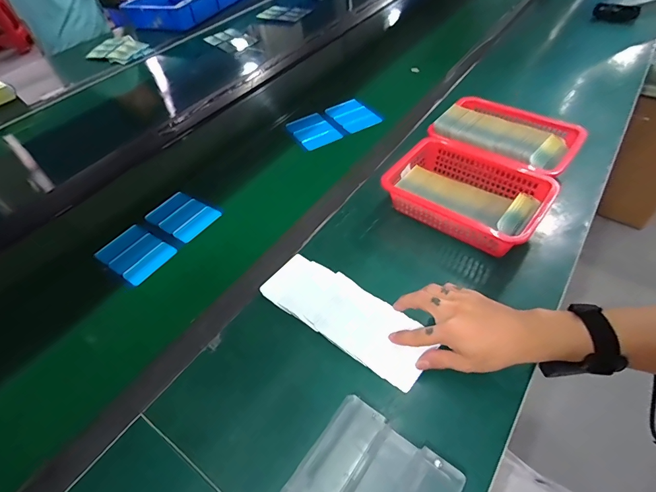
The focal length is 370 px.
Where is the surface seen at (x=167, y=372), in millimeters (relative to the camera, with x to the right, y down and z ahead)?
(-205, 162, 475)

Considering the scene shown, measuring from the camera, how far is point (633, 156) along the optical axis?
5.029ft

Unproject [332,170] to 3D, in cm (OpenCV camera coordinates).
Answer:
(1.1, -16.8, 82.7)

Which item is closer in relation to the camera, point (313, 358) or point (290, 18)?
point (313, 358)

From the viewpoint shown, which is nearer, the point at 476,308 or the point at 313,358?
the point at 476,308

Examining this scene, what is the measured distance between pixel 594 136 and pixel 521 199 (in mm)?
613

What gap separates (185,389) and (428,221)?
1.340 feet

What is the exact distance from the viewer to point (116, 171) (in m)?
1.466

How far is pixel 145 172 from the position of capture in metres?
1.512

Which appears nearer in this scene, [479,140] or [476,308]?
[476,308]

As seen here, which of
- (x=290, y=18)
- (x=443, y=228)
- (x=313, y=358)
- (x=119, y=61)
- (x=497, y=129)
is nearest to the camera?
(x=313, y=358)

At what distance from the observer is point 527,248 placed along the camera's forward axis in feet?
1.786

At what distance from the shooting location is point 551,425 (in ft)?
3.264

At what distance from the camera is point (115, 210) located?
147.3cm

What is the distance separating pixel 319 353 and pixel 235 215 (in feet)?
1.691

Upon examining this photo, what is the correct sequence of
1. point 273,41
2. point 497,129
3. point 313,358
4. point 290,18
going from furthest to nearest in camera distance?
point 273,41 → point 290,18 → point 497,129 → point 313,358

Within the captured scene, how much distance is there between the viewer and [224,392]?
0.439 meters

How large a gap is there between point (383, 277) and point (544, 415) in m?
0.811

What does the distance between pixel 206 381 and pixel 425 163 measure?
0.483 meters

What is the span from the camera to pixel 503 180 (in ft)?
1.937

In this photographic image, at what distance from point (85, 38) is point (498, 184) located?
1.781 metres

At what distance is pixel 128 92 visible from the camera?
1821 millimetres

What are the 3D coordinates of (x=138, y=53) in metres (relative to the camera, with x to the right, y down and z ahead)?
(-0.612, -0.625, 1.201)
